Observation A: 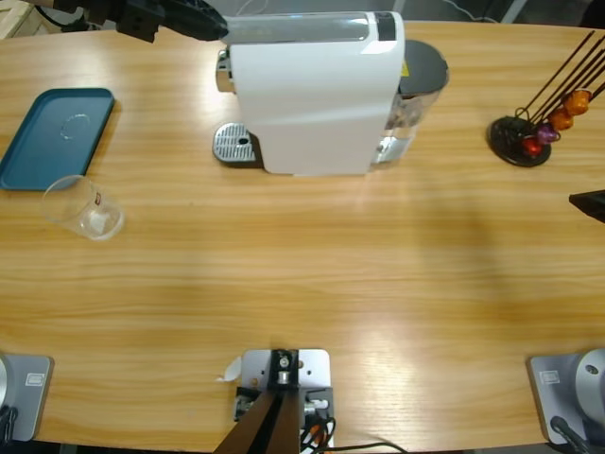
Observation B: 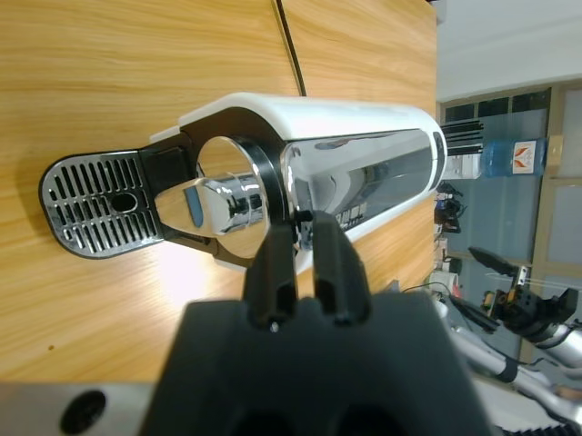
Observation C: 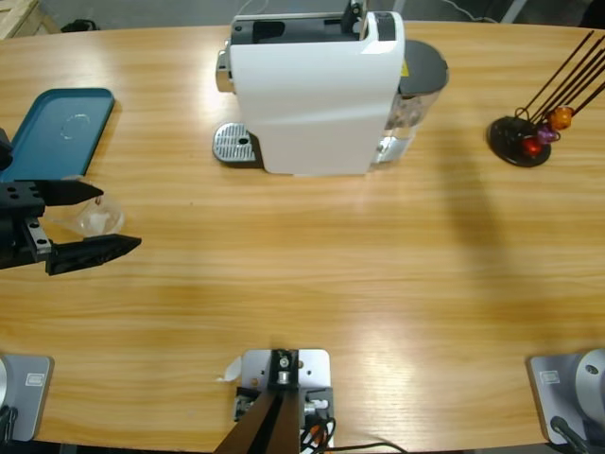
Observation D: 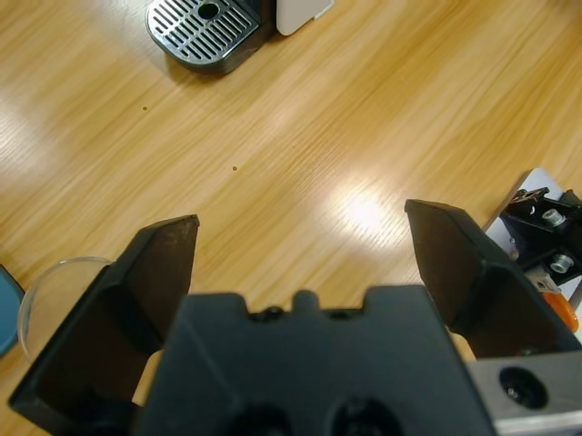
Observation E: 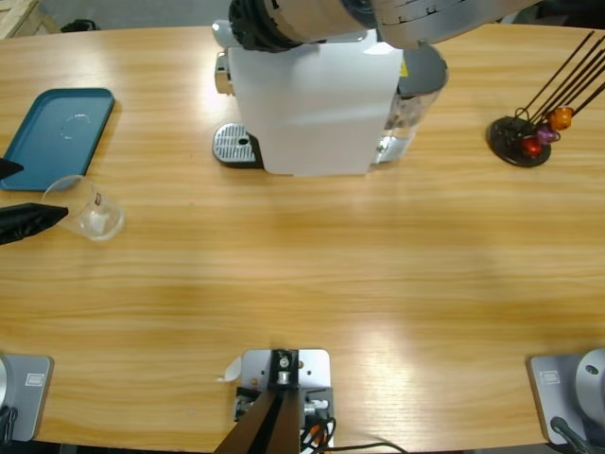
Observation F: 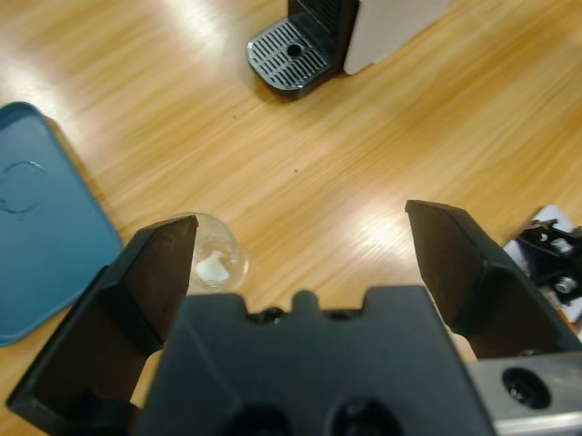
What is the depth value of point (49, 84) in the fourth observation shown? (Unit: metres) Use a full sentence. The distance between the lens and point (49, 84) in the fourth observation shown is 0.242 m.
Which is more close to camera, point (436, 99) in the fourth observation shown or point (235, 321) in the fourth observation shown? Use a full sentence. Between point (436, 99) in the fourth observation shown and point (235, 321) in the fourth observation shown, the one closer to the camera is point (235, 321) in the fourth observation shown.
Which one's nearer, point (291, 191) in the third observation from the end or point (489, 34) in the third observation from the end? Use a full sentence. Between point (291, 191) in the third observation from the end and point (489, 34) in the third observation from the end, the one closer to the camera is point (291, 191) in the third observation from the end.
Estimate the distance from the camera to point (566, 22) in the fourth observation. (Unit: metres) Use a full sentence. In camera coordinates, point (566, 22) in the fourth observation has a depth of 0.315 m.
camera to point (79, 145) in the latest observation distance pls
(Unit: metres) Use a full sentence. Point (79, 145) in the latest observation is at a depth of 0.306 m.
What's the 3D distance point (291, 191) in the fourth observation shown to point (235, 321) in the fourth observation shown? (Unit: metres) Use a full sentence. The real-world distance between point (291, 191) in the fourth observation shown and point (235, 321) in the fourth observation shown is approximately 0.212 m.
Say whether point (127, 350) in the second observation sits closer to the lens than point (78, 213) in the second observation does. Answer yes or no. No.
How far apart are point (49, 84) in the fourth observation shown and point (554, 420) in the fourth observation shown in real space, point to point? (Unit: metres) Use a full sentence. The real-world distance between point (49, 84) in the fourth observation shown and point (554, 420) in the fourth observation shown is approximately 0.378 m.
